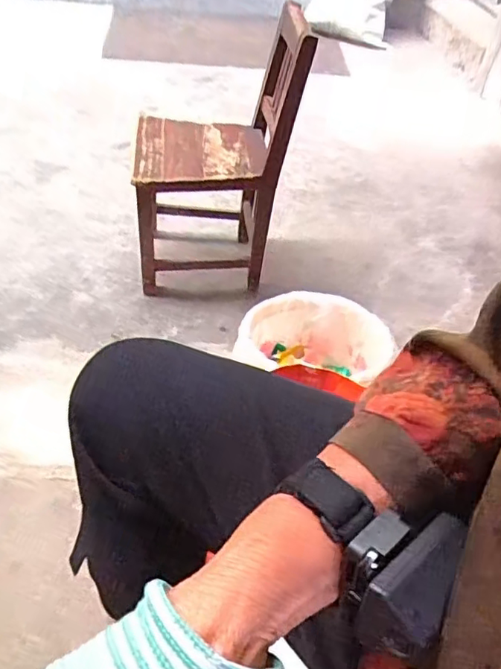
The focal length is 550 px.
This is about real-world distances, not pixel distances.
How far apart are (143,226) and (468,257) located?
83.5cm

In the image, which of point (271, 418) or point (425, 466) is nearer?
point (425, 466)

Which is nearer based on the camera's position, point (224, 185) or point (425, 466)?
point (425, 466)

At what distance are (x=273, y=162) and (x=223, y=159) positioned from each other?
0.153 metres

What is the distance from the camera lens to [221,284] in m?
1.281

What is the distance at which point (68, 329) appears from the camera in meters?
1.158

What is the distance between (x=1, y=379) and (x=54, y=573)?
42.4 centimetres

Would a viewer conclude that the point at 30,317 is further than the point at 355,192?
No

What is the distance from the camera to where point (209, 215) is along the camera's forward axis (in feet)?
4.590

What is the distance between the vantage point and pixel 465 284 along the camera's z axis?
1.345m

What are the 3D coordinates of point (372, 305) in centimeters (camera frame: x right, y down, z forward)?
(28.6, -6.9, 129.2)

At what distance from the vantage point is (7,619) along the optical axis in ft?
2.361

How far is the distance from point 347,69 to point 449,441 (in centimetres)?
223.4

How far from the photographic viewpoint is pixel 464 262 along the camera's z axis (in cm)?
141.6

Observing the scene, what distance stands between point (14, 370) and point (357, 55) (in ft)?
6.253

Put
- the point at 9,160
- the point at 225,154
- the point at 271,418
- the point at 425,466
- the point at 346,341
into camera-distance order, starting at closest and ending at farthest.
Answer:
the point at 425,466 < the point at 271,418 < the point at 346,341 < the point at 225,154 < the point at 9,160

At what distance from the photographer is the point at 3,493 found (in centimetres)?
84.5

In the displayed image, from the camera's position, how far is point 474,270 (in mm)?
1398

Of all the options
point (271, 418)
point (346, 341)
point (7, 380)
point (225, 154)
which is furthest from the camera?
point (225, 154)

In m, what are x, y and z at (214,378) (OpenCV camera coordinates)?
(-0.030, 0.036, 0.444)

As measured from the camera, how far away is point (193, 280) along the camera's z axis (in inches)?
49.70

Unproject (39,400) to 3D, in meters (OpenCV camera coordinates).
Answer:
(-0.403, 0.126, 1.046)

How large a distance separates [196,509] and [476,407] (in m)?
0.236
